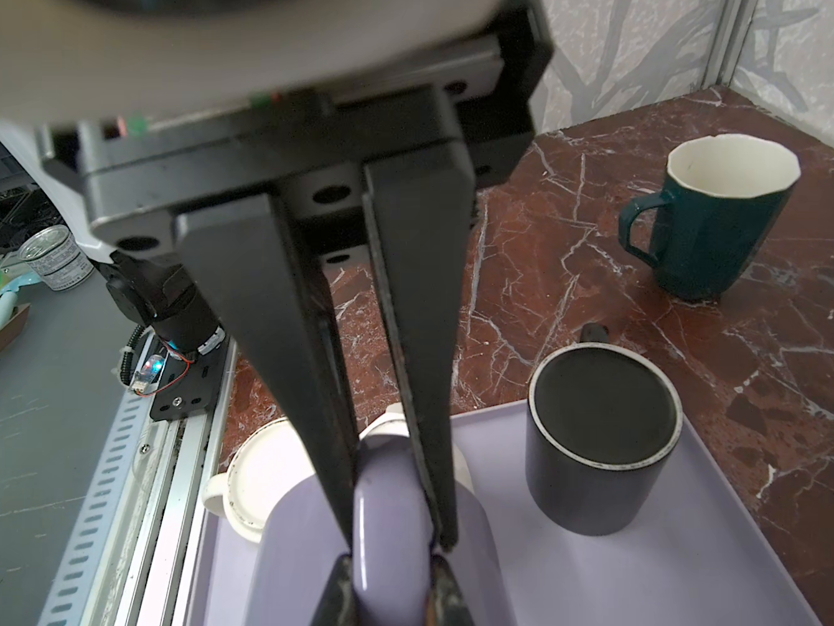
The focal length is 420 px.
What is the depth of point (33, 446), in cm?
45.2
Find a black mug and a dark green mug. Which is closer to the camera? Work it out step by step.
Black mug: at (604, 442), depth ≈ 22.8 cm
Dark green mug: at (707, 229), depth ≈ 32.5 cm
Comparison: 22.8 < 32.5
Closer: black mug
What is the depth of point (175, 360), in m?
0.47
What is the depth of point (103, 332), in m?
0.55
